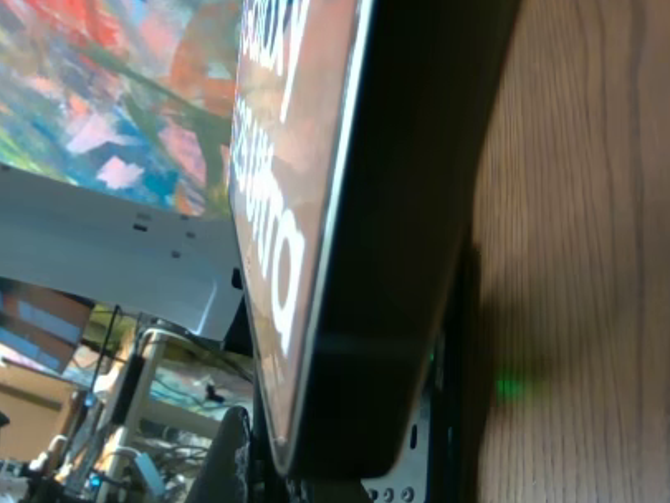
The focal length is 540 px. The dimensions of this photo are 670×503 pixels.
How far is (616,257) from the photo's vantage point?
0.321m

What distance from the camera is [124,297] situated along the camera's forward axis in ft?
0.975

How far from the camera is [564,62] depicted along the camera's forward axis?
16.79 inches

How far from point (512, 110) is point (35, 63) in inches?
36.21

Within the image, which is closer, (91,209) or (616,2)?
(91,209)

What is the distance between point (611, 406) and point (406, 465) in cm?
12.6

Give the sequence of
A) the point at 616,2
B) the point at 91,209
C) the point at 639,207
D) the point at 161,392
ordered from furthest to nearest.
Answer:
the point at 161,392 > the point at 616,2 > the point at 639,207 > the point at 91,209

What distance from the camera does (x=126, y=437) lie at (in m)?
1.381

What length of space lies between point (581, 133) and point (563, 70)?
70 millimetres

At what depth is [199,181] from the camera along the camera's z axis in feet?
3.975

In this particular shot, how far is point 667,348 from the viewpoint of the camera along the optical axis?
0.276m

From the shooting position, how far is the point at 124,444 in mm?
1375

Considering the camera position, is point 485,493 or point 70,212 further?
point 485,493

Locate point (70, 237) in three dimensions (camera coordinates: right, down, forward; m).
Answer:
(-0.145, -0.008, 0.278)

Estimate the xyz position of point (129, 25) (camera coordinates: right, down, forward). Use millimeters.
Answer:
(-352, -389, 879)

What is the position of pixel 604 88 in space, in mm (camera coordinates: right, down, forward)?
(174, -107, 380)

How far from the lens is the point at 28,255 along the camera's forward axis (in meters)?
0.273

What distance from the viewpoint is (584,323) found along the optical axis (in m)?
0.320

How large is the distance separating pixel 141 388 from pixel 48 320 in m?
0.593

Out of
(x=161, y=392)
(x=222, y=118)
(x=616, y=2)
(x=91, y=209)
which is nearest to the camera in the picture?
(x=91, y=209)

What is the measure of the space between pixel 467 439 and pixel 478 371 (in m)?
0.045

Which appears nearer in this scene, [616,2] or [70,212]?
[70,212]

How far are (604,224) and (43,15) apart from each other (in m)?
0.951
